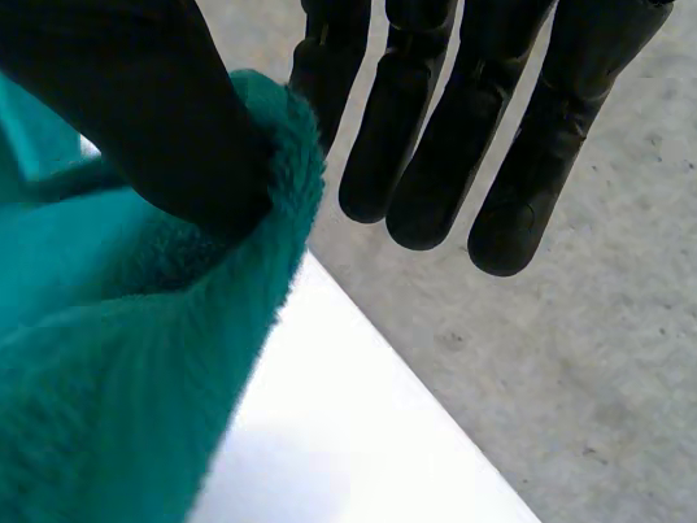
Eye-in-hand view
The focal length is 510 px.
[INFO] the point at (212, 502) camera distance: 36.1 cm
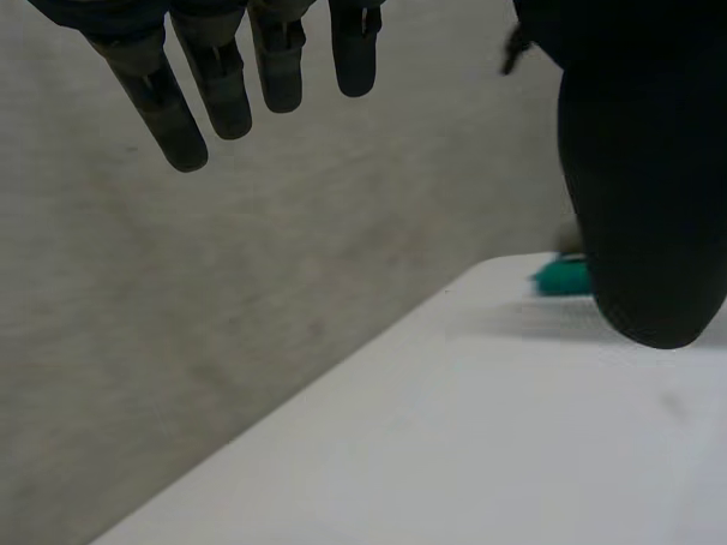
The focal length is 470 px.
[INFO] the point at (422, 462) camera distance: 45.3 cm
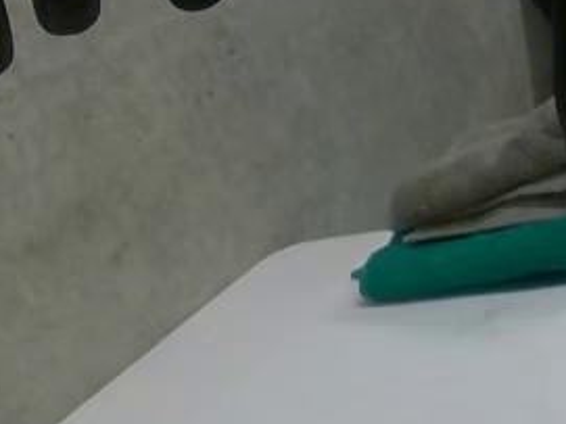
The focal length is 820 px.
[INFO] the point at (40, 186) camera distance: 80.3 cm
